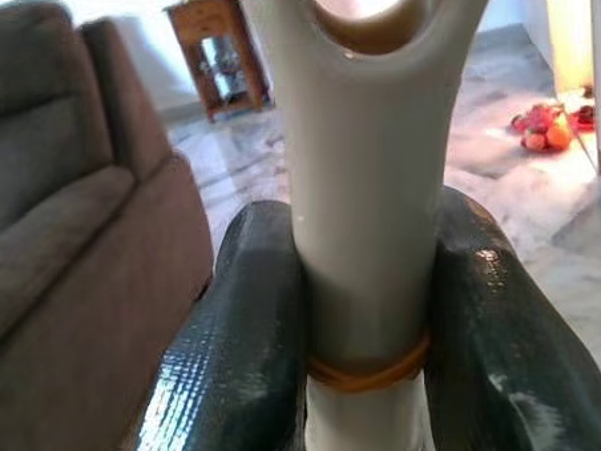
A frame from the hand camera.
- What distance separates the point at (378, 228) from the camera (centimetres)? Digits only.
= 6.7
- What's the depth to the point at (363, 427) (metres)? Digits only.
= 0.091
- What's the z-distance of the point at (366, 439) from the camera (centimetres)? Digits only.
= 9.3
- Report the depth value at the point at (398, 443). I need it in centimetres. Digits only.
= 9.7
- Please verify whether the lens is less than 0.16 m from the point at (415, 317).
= yes
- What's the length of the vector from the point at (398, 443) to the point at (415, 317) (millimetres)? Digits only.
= 31
